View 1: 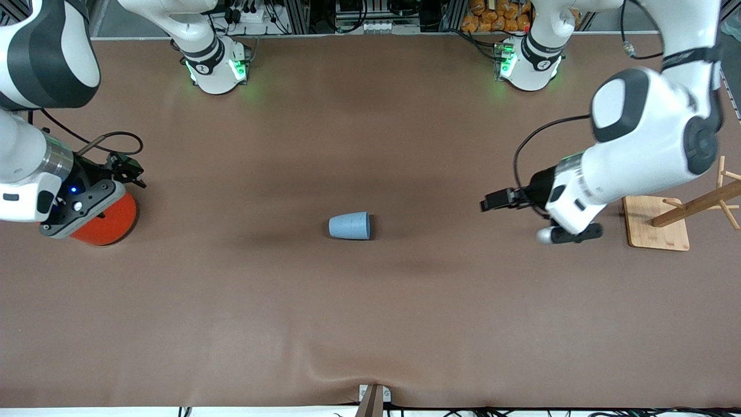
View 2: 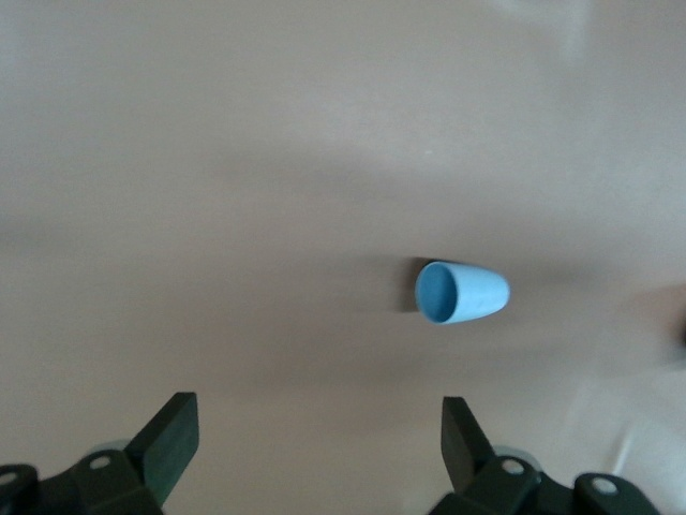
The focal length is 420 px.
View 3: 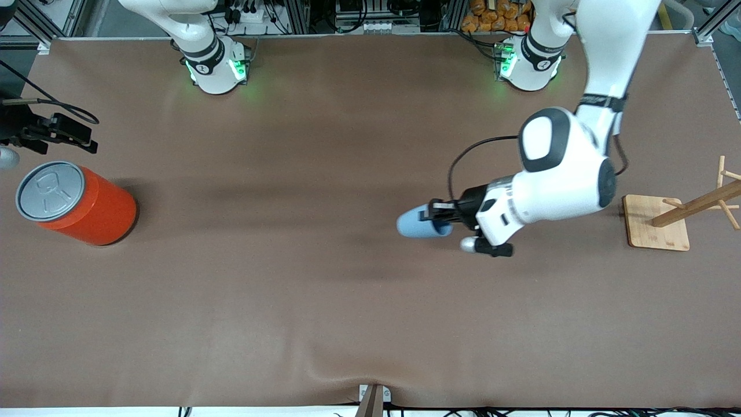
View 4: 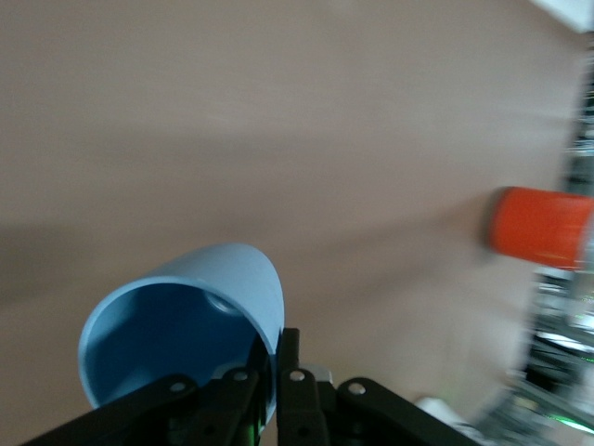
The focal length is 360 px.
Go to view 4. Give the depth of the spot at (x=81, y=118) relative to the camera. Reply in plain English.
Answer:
The spot at (x=81, y=118) appears at a camera distance of 321mm.
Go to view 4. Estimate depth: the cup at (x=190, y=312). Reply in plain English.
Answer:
Measured from the camera, the cup at (x=190, y=312) is 214mm away.
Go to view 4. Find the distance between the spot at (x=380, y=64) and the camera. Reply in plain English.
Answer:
The camera sees the spot at (x=380, y=64) at a depth of 536mm.
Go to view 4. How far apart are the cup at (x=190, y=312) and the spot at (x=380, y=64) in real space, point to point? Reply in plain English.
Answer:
The distance separating the cup at (x=190, y=312) and the spot at (x=380, y=64) is roughly 474mm.
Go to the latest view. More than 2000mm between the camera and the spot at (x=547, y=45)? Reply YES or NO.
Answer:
NO
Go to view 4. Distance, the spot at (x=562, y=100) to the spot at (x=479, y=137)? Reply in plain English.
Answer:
The Euclidean distance from the spot at (x=562, y=100) to the spot at (x=479, y=137) measures 465mm.
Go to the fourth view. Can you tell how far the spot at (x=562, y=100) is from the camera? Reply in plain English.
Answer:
In camera coordinates, the spot at (x=562, y=100) has a depth of 1008mm.
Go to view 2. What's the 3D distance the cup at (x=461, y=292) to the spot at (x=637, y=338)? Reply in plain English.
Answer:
The segment joining the cup at (x=461, y=292) and the spot at (x=637, y=338) has a length of 541mm.
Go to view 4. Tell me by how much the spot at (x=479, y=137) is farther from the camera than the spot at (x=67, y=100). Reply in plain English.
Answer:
Seen from the camera, the spot at (x=479, y=137) lies further off than the spot at (x=67, y=100) by about 453mm.
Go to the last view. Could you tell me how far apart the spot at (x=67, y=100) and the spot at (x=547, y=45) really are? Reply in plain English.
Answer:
A string stretched from the spot at (x=67, y=100) to the spot at (x=547, y=45) would measure 1032mm.
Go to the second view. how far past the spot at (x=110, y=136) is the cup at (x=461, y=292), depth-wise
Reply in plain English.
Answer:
Subtracting the depth of the spot at (x=110, y=136) from that of the cup at (x=461, y=292) gives 117mm.
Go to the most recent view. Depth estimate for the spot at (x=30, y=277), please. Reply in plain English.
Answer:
Seen from the camera, the spot at (x=30, y=277) lies at a depth of 323mm.
